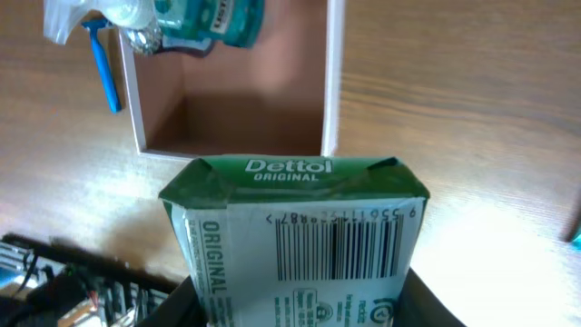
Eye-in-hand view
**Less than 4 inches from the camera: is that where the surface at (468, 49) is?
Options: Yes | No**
No

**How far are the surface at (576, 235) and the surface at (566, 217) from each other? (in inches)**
0.9 inches

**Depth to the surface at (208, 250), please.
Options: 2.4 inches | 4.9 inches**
2.4 inches

